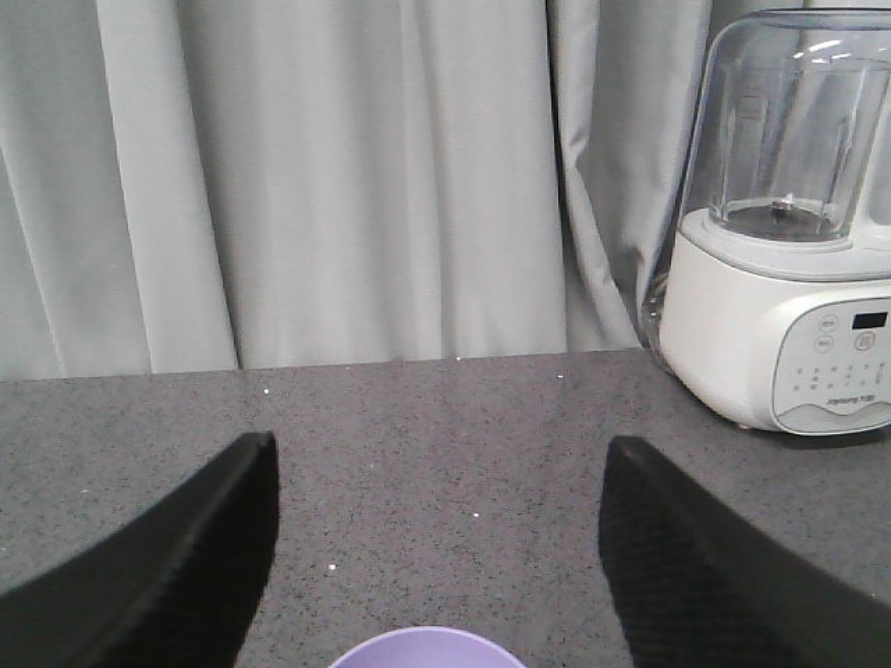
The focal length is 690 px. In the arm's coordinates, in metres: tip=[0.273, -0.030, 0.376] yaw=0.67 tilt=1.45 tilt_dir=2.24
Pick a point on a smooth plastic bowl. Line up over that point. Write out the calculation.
Smooth plastic bowl: at (419, 646)
Spot straight below the gripper: below the picture
Error right in the picture ≈ -0.002 m
Error up in the picture ≈ 0.166 m
Picture right, in the arm's axes = (cos(yaw), sin(yaw)) = (cos(0.67), sin(0.67)) = (0.784, 0.621)
Picture up, in the arm's axes = (-sin(yaw), cos(yaw)) = (-0.621, 0.784)
Move = error right × picture right + error up × picture up = -0.002 × (0.784, 0.621) + 0.166 × (-0.621, 0.784) = (-0.105, 0.129) m
Target = tip + move = (0.273, -0.030) + (-0.105, 0.129) = (0.168, 0.099) m
Distance to move = √((-0.105)² + 0.129²) = 0.166 m
Lined up already (within 0.02 m)? 0.166 ≥ 0.02, so no
